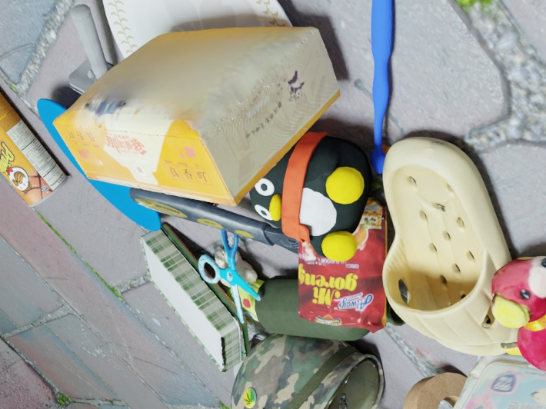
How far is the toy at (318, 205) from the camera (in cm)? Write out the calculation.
Endpoints: (250, 189), (355, 253)
Actual span ≈ 10.7 cm
Span in pixels = √((355 - 250)² + (253 - 189)²) = 123 px
Focal length ≈ 710 px
Distance from the camera = focal length × actual span / span in pixels = 710 × 10.7 / 123 = 61.8 cm
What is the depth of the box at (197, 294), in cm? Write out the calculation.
Endpoints: (146, 233), (242, 358)
Actual span ≈ 21.9 cm
Span in pixels = √((242 - 146)² + (358 - 233)²) = 158 px
Distance from the camera = focal length × actual span / span in pixels = 710 × 21.9 / 158 = 98.4 cm
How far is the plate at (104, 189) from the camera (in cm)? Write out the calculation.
Endpoints: (38, 100), (153, 231)
Actual span ≈ 22.8 cm
Span in pixels = √((153 - 38)² + (231 - 100)²) = 174 px
Distance from the camera = focal length × actual span / span in pixels = 710 × 22.8 / 174 = 93.0 cm
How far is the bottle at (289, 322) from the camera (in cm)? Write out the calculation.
Endpoints: (250, 299), (402, 321)
Actual span ≈ 17.0 cm
Span in pixels = √((402 - 250)² + (321 - 299)²) = 154 px
Distance from the camera = focal length × actual span / span in pixels = 710 × 17.0 / 154 = 78.4 cm
